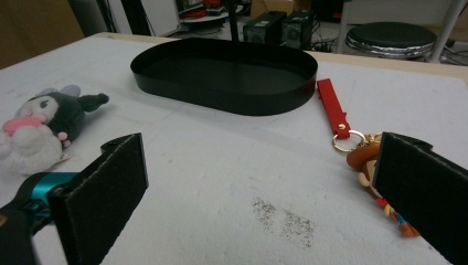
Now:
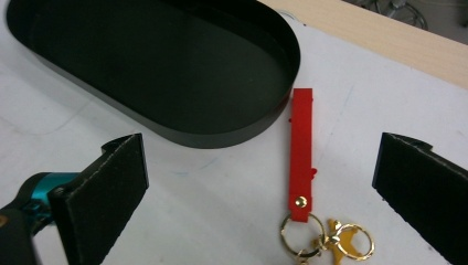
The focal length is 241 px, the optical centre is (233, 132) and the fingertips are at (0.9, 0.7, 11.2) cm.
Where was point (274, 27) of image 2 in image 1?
[294, 58]
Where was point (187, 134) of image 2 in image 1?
[249, 98]
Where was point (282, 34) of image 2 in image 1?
[302, 62]
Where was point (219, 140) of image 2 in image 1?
[273, 103]
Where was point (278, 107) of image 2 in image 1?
[307, 87]
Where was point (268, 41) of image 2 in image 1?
[292, 67]
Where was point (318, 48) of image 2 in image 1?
[325, 67]
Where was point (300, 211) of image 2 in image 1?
[343, 131]
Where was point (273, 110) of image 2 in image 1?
[304, 89]
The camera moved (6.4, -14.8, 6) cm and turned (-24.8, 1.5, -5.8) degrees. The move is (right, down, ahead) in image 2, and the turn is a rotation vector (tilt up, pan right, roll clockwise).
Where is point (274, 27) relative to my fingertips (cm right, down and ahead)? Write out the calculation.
In image 1: (294, 58)
Lens distortion: small
Without the rotation = (294, 58) rotated by (24.8, -1.5, 5.8) degrees = (318, -73)
Shift in y = -73 − 27 = -100 px
Pixels from centre = -73 − 132 = -205 px
Depth = (focal length × move down − pixels from centre × move ahead) / shift = (241 × (-14.8) − (-205) × 6) / (-100) = (-3566.8 − (-1230)) / (-100) = -2336.8 / (-100) = 23.4 cm
Right of the camera = (x − centre x) × depth / focal length = (274 − 233) × 23.4 / 241 = 4.0 cm
Down from the camera = (y − centre y) × depth / focal length = (27 − 132) × 23.4 / 241 = -10.2 cm
Offset = (right, down, depth) − fingertips = (4.0, -10.2, 23.4) − (0.9, 0.7, 11.2) = (3.1, -10.9, 12.2) cm
Between the fingers? no
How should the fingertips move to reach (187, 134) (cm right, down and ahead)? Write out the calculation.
In image 1: (249, 98)
Lens distortion: small
Without the rotation = (249, 98) rotated by (24.8, -1.5, 5.8) degrees = (255, -21)
Shift in y = -21 − 134 = -155 px
Pixels from centre = -21 − 132 = -153 px
Depth = (focal length × move down − pixels from centre × move ahead) / shift = (241 × (-14.8) − (-153) × 6) / (-155) = (-3566.8 − (-918)) / (-155) = -2648.8 / (-155) = 17.1 cm
Right of the camera = (x − centre x) × depth / focal length = (187 − 233) × 17.1 / 241 = -3.3 cm
Down from the camera = (y − centre y) × depth / focal length = (134 − 132) × 17.1 / 241 = 0.1 cm
Offset = (right, down, depth) − fingertips = (-3.3, 0.1, 17.1) − (0.9, 0.7, 11.2) = (-4.2, -0.6, 5.9) cm
Between the fingers? no
